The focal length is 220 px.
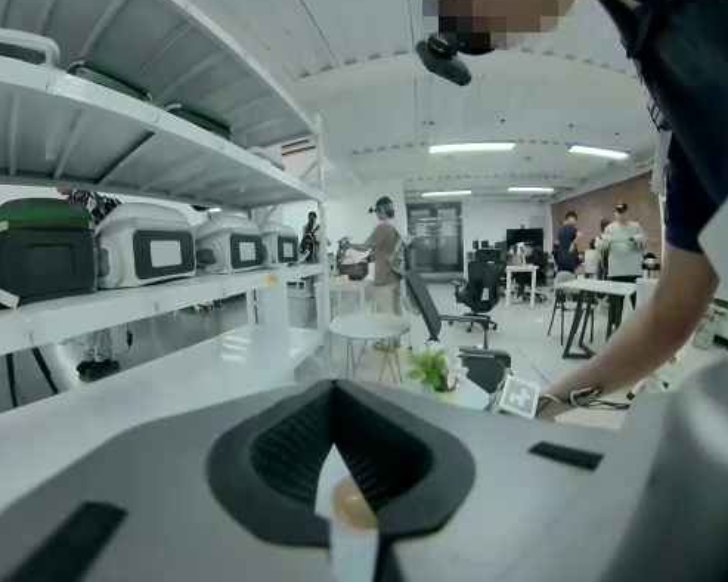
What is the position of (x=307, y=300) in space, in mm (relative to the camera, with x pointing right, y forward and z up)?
(-1054, 4092, -190)

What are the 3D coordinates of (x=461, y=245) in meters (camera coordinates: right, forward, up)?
(2.198, 4.803, 0.977)

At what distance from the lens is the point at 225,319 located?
112.86 inches

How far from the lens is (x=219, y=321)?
2801 millimetres

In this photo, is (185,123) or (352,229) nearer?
(185,123)

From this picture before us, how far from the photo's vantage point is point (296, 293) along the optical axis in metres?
4.473

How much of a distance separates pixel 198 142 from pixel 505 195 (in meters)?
6.058

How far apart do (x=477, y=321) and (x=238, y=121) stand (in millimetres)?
1850

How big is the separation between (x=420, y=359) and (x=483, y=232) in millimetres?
5355

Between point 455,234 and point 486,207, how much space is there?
43.94 inches

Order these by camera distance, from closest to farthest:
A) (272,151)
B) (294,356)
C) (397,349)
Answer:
(294,356) → (272,151) → (397,349)

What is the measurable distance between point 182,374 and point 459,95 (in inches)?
122.65

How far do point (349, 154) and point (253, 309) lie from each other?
3.226 meters

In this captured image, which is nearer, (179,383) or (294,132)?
(179,383)

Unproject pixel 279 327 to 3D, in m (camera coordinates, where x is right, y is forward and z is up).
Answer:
(-0.568, 1.434, -0.255)

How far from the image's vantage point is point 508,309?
356.2 cm

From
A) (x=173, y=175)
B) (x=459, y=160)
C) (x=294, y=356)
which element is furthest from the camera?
(x=459, y=160)

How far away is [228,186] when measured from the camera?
0.814m

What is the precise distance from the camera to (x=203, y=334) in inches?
92.87

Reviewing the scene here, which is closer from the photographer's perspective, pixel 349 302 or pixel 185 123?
pixel 185 123

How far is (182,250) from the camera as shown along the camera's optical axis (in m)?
0.564

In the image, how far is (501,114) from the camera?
2.190 m

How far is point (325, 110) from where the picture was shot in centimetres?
213.4
